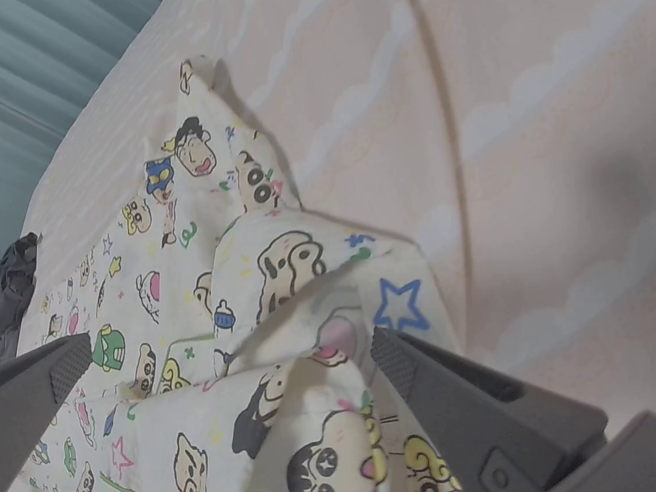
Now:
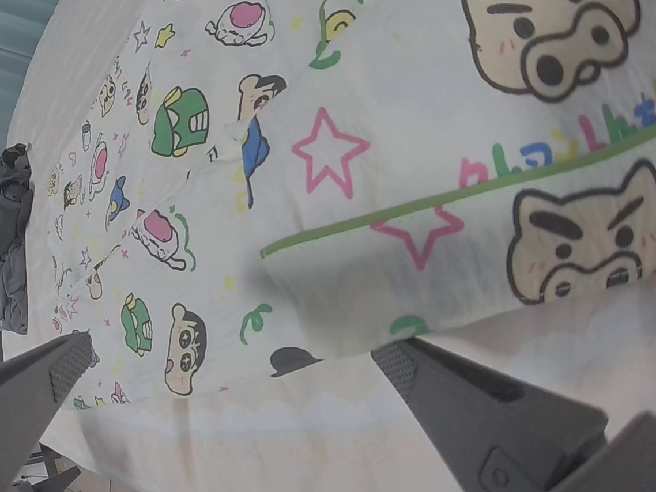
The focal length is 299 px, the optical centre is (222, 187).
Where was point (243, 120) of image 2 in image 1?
[136, 375]
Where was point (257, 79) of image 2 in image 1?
[149, 350]
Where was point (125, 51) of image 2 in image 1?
[99, 246]
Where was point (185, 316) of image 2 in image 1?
[89, 471]
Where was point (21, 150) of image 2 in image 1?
[32, 241]
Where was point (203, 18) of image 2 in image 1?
[137, 267]
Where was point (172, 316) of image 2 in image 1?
[84, 468]
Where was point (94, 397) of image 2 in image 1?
[42, 484]
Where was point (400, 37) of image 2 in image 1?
[158, 430]
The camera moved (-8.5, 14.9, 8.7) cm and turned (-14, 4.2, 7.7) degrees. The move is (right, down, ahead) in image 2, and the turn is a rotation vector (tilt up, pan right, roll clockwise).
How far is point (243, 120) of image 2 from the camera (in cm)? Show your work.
Same point in image 1: (136, 375)
Lens distortion: too large to triangulate
Estimated depth: about 17.0 cm
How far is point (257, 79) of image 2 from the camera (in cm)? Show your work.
Same point in image 1: (149, 350)
Lens distortion: too large to triangulate
Estimated depth: about 16.7 cm
